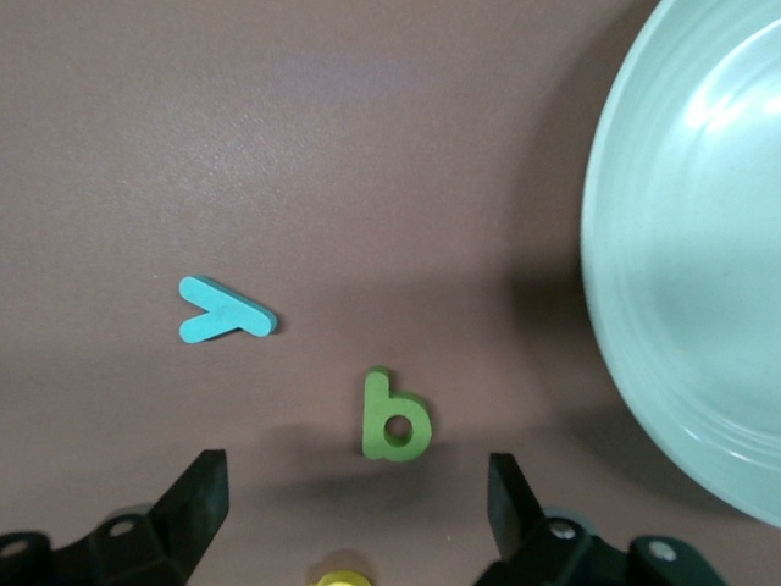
(1) Find the gripper displacement, left-right and up-down in the camera view, that aligns it with the green plate near (697, 269). I need it in cm. No need to be exact. Reply in plain English.
Solution: 11 centimeters right and 7 centimeters up in the gripper's own frame.
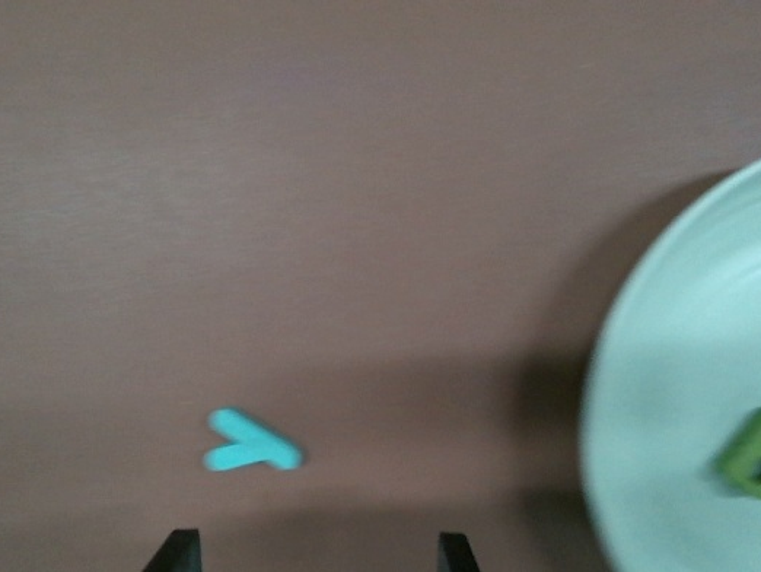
(2) Find the gripper displacement, left-right and up-down in the camera view, that aligns it with the green plate near (677, 439). I need it in cm. No need to be exact. Reply in plain English.
Solution: 13 centimeters right and 2 centimeters up in the gripper's own frame.
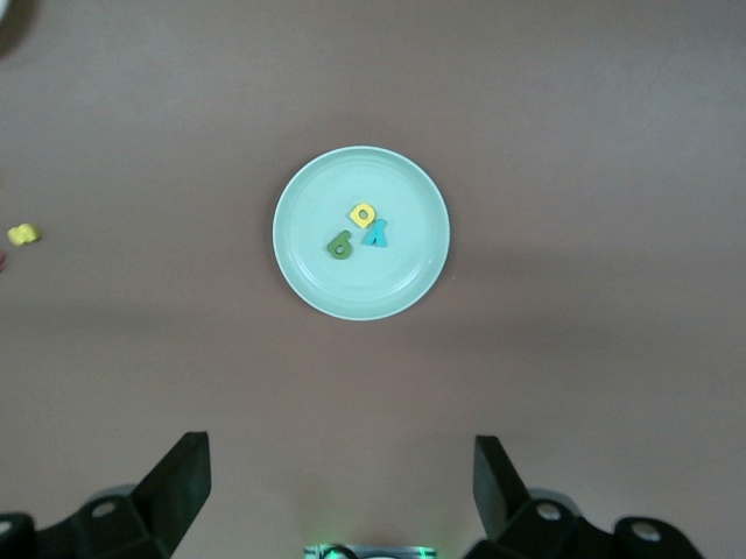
(3) Find the gripper displacement, left-right and up-down in the camera view, that aligns it with the green plate near (310, 233). I need it in cm. No need to be exact. Reply in plain English.
Solution: 6 centimeters left and 7 centimeters up in the gripper's own frame.
